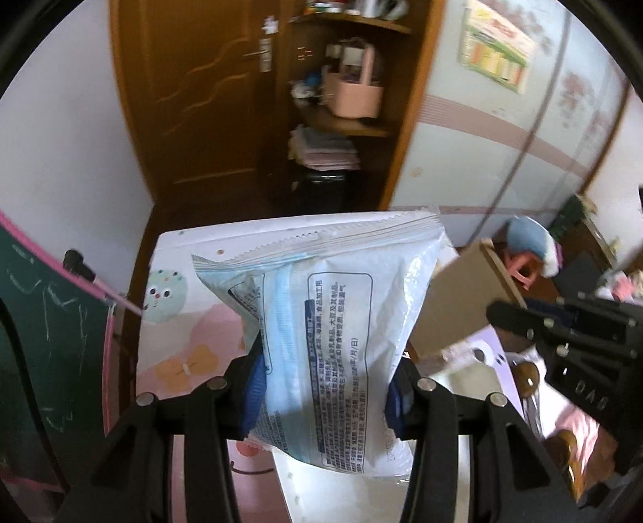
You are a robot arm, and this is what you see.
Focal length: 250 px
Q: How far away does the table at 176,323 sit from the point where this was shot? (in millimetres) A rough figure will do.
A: 368 millimetres
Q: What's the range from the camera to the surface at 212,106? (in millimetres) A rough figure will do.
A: 1065 millimetres
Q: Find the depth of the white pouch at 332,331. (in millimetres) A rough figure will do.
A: 88 millimetres
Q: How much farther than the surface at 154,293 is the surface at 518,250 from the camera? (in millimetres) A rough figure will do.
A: 868 millimetres
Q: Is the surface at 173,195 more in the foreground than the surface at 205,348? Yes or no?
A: No
